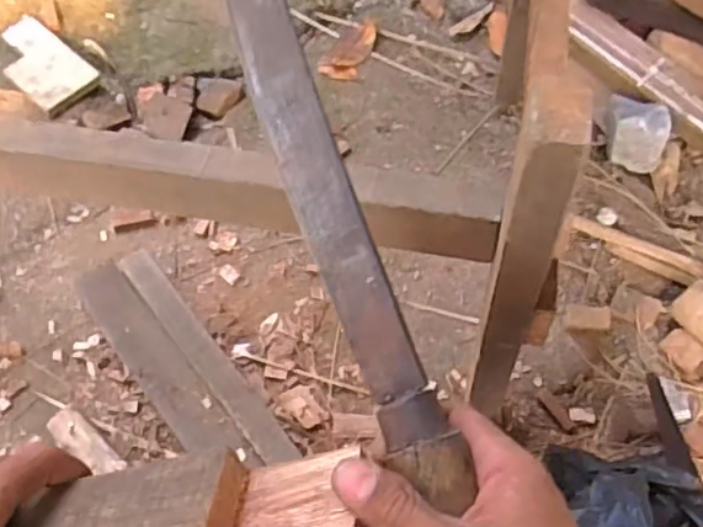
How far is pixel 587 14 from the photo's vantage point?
1.109 meters

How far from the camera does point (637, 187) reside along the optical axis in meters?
1.012

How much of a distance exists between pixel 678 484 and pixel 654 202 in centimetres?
42.5

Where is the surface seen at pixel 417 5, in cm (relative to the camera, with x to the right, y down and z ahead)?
(10.4, -39.1, 120.4)

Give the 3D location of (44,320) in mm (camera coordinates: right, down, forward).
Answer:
(-390, 78, 912)

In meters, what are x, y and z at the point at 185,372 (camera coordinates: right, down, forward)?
(-0.193, 0.130, 0.822)

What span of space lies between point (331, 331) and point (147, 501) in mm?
610

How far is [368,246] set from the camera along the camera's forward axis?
30.7 centimetres

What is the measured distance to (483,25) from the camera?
116.4cm

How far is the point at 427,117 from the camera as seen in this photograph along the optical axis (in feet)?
3.575

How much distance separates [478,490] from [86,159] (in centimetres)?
50.6

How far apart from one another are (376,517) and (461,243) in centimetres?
36.3

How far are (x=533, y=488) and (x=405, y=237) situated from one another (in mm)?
353

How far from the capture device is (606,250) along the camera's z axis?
95.6cm

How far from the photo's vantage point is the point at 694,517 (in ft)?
2.255

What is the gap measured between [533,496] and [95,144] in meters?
0.526

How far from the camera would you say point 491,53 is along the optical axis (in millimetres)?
1138

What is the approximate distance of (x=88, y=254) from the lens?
0.970 m
